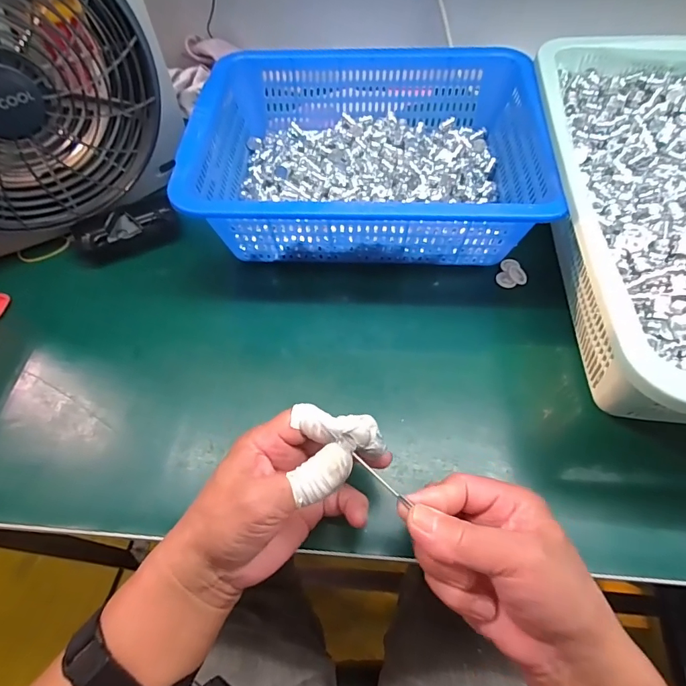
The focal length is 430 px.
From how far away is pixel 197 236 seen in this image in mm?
480

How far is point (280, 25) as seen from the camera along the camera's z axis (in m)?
0.778

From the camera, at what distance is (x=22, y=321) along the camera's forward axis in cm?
43.3

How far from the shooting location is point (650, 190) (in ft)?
1.290

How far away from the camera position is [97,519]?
0.339 m

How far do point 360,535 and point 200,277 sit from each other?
0.302m

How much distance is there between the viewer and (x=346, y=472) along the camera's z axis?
0.259 m

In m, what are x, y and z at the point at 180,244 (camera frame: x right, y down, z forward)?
(-0.180, -0.109, 0.479)

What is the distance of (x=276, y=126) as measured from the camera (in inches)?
21.26

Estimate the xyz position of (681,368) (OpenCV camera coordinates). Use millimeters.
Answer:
(221, 16, 282)

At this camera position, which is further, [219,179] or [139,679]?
[219,179]

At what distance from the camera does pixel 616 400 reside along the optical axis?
34.4cm

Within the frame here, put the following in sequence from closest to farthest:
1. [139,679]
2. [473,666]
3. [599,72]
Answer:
[139,679] → [473,666] → [599,72]

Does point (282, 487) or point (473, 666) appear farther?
point (473, 666)

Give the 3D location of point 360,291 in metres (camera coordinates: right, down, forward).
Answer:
(0.019, -0.058, 0.490)

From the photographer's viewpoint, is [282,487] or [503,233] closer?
[282,487]

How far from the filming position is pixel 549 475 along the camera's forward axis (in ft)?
1.379

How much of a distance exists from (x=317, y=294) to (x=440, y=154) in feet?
0.672

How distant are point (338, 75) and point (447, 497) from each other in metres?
0.486

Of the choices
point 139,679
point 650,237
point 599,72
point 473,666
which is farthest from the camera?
point 599,72

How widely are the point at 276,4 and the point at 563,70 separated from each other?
54.2 centimetres

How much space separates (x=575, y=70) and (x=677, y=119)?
11.7cm

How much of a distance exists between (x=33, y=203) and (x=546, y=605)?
55.4cm
